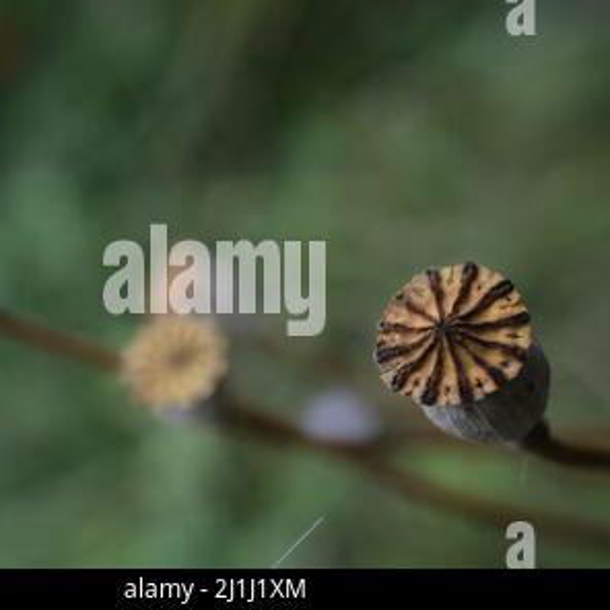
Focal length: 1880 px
**At what distance from the camera does the dried poppy pod at (464,353) appear, in centimetres?**
Roughly 14.2 cm from the viewpoint.

**What's the minimum gripper opening that fits around the dried poppy pod at (464,353), in centimetres?**
1.1 cm or so.

